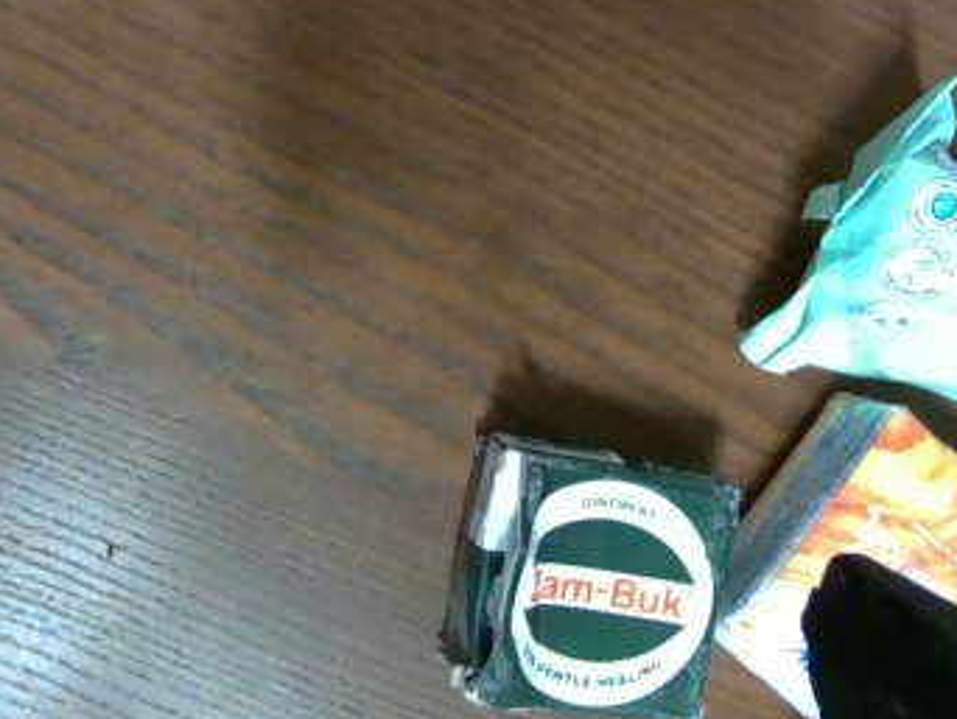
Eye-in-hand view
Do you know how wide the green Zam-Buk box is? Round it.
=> 0.06 meters.
